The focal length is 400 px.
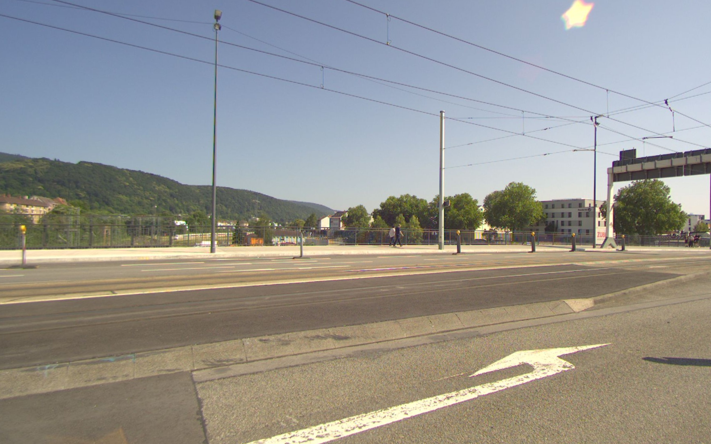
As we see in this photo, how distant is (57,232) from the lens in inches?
876

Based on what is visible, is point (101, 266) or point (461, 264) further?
point (101, 266)

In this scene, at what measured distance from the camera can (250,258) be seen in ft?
59.0

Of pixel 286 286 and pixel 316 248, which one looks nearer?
pixel 286 286

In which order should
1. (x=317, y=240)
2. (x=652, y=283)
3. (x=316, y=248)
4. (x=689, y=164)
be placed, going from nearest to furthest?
(x=652, y=283), (x=316, y=248), (x=317, y=240), (x=689, y=164)

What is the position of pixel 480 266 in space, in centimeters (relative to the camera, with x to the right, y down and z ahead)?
(376, 128, 1184)

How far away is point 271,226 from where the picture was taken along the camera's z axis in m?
27.6

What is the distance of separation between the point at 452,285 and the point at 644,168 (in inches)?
1476

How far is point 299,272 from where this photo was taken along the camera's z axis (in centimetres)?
1053

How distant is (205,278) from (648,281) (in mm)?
10579

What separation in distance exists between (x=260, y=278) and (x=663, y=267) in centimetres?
1253

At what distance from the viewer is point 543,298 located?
6.89 metres

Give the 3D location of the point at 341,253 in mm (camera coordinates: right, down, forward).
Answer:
(-761, 1656, 22237)

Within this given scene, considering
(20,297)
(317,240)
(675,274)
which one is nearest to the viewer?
(20,297)

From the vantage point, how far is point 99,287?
791 cm

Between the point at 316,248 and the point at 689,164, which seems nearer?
the point at 316,248

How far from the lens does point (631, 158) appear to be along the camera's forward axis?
37267 millimetres

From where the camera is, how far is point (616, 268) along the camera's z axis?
11914 mm

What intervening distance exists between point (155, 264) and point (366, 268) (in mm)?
8337

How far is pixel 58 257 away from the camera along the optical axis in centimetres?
1788

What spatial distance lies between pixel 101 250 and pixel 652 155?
1678 inches

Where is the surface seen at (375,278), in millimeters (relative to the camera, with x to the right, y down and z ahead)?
(467, 1240, 9174)

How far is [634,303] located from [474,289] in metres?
2.95
